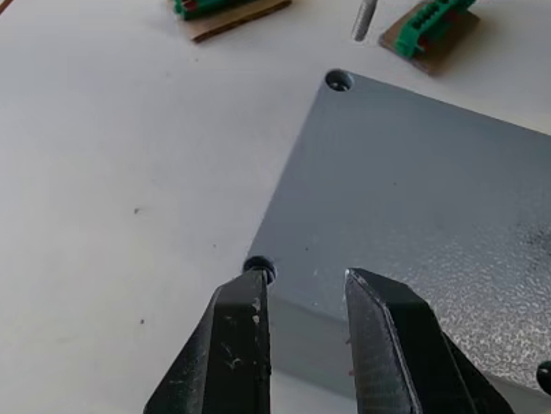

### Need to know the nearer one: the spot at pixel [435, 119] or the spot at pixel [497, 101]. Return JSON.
{"estimate": "spot at pixel [435, 119]"}

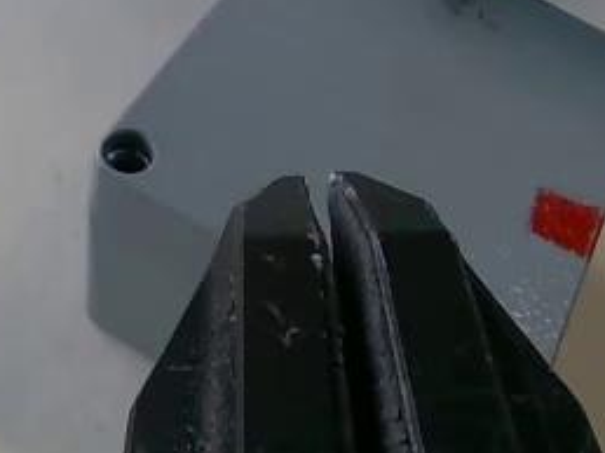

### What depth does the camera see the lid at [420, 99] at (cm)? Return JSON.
{"estimate_cm": 15.1}

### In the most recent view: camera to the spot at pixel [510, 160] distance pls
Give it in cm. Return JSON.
{"estimate_cm": 14.8}

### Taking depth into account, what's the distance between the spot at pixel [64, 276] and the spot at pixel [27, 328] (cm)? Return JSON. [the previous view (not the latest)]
{"estimate_cm": 2.0}

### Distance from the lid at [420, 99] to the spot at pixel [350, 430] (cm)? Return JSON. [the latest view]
{"estimate_cm": 9.4}

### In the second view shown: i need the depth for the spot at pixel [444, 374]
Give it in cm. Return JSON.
{"estimate_cm": 6.7}

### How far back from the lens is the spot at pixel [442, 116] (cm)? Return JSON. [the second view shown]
{"estimate_cm": 15.0}

